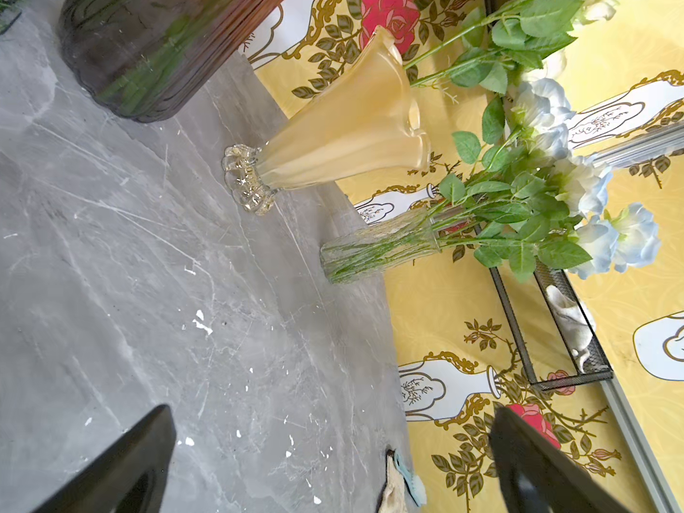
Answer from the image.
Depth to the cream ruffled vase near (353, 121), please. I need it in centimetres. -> 31.6 cm
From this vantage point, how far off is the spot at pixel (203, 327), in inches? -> 11.6 in
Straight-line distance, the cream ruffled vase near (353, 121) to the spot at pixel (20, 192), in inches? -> 10.3 in
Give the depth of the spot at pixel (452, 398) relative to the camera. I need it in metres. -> 0.791 m
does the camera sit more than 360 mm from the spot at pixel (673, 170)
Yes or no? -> yes
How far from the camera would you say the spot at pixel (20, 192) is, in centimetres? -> 19.1 cm
